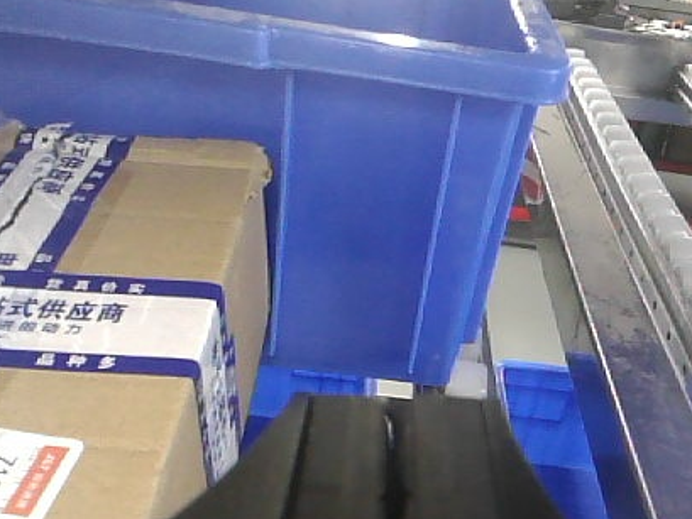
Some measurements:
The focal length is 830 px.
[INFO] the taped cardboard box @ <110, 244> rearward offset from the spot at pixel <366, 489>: 20 cm
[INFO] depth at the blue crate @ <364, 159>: 33 cm
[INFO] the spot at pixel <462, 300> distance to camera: 36 cm
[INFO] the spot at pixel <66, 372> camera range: 24 cm
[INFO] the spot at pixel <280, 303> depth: 36 cm
